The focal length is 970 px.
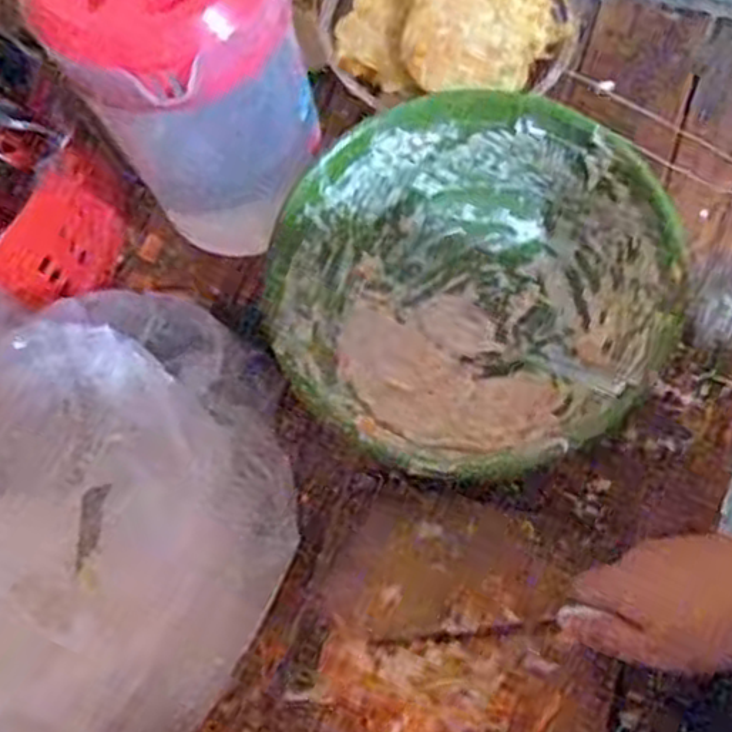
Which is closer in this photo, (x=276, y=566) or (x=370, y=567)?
(x=276, y=566)

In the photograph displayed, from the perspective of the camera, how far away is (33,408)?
1.583 ft

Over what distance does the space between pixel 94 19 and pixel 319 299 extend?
213 millimetres

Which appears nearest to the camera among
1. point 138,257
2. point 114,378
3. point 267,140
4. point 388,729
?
point 114,378

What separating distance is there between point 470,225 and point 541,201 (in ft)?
0.171

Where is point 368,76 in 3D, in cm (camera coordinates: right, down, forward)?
(0.2, -19.4, 63.8)

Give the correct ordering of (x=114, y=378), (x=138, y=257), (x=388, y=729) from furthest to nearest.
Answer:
(x=138, y=257), (x=388, y=729), (x=114, y=378)

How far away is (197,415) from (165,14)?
0.663 ft

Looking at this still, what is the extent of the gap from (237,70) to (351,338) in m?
0.185

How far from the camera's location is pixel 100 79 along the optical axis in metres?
0.492

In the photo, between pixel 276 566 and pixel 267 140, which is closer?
pixel 276 566

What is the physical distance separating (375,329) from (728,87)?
1.066 feet

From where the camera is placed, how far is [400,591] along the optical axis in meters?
0.561

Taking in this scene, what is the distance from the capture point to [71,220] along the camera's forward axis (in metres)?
0.662

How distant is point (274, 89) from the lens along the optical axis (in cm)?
55.3

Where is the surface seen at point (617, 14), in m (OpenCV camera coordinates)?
(0.192, -0.270, 0.708)

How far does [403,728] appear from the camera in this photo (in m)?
0.520

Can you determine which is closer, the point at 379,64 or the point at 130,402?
the point at 130,402

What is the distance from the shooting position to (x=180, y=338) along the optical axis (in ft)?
1.813

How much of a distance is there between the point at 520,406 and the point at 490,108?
19.1 centimetres

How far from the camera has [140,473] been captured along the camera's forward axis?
0.477 meters

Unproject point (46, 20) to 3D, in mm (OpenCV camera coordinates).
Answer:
(-157, -171, 485)

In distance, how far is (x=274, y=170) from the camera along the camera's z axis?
0.600 meters
